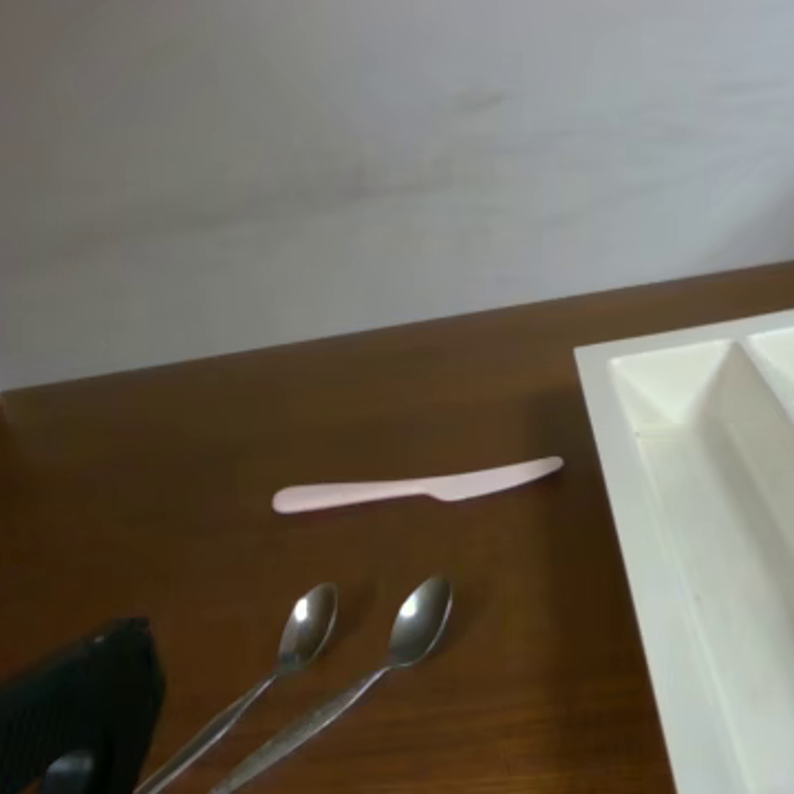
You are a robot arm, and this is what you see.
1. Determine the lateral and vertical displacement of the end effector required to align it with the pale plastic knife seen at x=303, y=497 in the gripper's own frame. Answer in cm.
The gripper should go 12.1 cm left and 17.2 cm down.
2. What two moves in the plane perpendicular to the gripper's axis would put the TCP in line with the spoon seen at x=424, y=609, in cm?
To center the spoon seen at x=424, y=609 on the tool axis, the gripper moves 3.4 cm left and 15.0 cm down.
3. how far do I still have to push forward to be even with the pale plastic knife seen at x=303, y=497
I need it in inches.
11.5 in more.
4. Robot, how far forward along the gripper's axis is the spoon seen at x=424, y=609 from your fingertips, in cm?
Roughly 17.1 cm.
